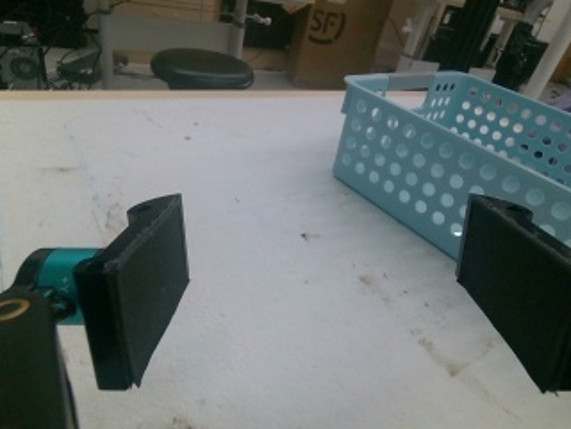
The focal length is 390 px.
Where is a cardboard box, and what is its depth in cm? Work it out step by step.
Location: (338, 24)
Endpoints: (291, 44), (377, 44)
Apparent size = 377 - 291 = 86 px
True size ≈ 56.9 cm
Depth = focal length * true size / apparent size = 390 * 56.9 / 86 = 258.0 cm
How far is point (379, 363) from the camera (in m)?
0.19
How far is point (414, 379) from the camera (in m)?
0.19
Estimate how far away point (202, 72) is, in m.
1.13
